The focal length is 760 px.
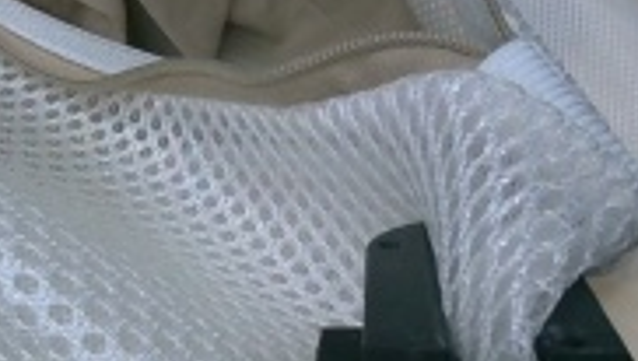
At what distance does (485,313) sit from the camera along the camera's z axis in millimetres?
83

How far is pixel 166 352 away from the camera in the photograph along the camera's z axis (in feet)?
0.46

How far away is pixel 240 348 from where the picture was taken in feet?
0.48

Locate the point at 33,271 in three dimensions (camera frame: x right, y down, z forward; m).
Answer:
(-0.054, 0.018, 0.150)

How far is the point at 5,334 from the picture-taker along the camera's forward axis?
14.5 cm

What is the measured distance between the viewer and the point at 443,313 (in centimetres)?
8.6

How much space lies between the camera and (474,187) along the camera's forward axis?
100 millimetres

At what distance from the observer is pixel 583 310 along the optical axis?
3.25 inches

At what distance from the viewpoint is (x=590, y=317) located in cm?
8.1

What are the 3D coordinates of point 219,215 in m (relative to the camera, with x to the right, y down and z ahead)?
(-0.022, 0.008, 0.176)

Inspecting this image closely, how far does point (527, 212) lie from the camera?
0.09 metres

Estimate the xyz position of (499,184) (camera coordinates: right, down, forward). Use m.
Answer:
(0.024, 0.001, 0.098)
